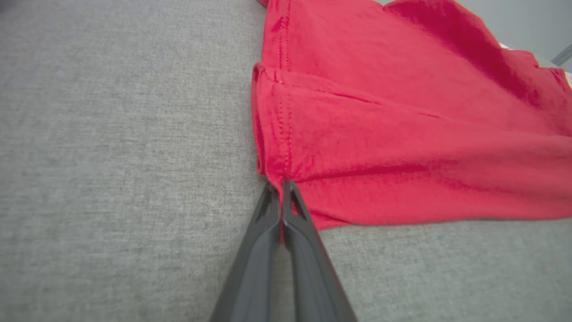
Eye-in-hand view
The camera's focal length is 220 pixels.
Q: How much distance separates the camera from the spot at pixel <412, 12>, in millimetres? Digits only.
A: 238
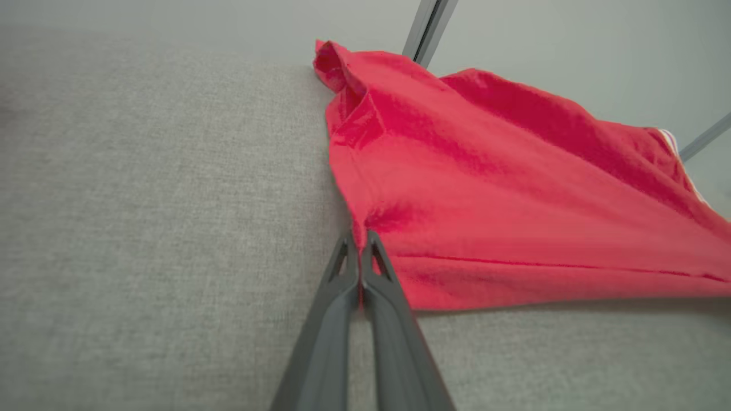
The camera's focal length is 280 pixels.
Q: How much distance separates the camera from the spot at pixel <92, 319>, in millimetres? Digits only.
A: 90
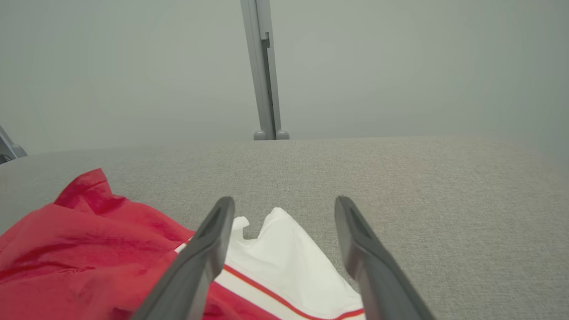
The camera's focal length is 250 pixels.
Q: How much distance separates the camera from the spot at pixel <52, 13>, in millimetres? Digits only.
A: 667
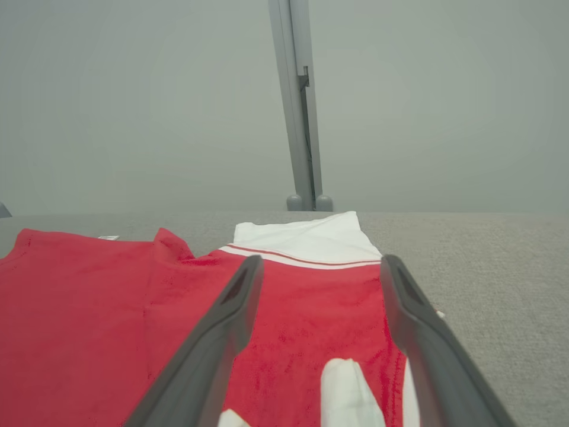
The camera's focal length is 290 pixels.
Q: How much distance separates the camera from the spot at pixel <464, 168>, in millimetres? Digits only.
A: 572
